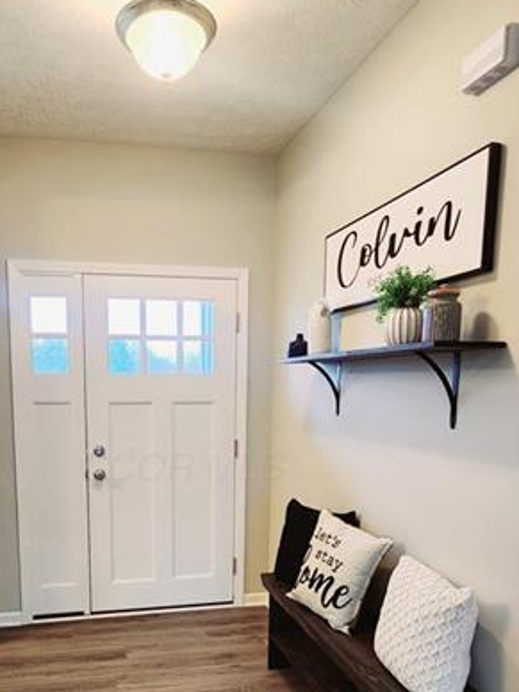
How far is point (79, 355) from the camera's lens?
2898 mm

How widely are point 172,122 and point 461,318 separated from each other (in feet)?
6.26

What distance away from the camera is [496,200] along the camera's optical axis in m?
1.77

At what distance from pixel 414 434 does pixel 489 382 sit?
39cm

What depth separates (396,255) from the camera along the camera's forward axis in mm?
2184

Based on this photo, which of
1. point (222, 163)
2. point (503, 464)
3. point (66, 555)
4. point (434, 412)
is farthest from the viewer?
point (222, 163)

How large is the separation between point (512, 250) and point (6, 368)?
2404 mm

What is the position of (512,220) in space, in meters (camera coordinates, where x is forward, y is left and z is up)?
(1.71, -0.68, 0.31)

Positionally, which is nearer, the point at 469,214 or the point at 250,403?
the point at 469,214

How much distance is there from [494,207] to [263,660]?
7.10 feet

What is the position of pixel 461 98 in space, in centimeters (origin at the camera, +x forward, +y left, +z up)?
(197, -59, 72)

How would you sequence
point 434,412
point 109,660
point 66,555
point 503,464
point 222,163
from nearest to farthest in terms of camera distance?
point 503,464 < point 434,412 < point 109,660 < point 66,555 < point 222,163

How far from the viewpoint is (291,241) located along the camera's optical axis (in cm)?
319

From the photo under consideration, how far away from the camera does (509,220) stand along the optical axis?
172 cm

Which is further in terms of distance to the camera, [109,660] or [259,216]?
[259,216]

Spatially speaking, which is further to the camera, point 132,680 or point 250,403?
point 250,403

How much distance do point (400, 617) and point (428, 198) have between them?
1.40 meters

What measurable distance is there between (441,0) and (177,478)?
235 cm

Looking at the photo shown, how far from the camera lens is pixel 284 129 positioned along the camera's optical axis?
10.3 feet

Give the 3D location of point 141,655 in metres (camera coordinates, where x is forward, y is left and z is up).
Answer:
(2.36, 0.61, -1.61)

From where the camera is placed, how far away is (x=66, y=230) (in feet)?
9.76

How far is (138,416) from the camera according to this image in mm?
2978

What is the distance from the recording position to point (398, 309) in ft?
6.08
